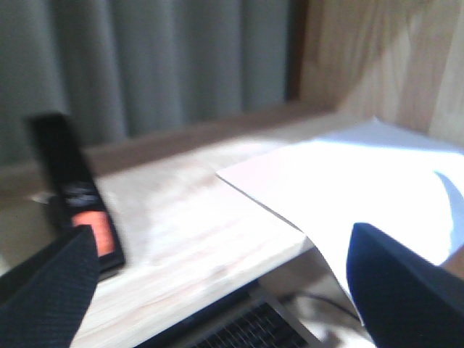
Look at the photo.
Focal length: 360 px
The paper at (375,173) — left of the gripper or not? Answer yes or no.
No.
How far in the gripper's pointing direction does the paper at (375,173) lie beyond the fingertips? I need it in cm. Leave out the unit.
25.2
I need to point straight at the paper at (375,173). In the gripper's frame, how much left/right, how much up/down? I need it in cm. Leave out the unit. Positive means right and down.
(17.0, 8.7)
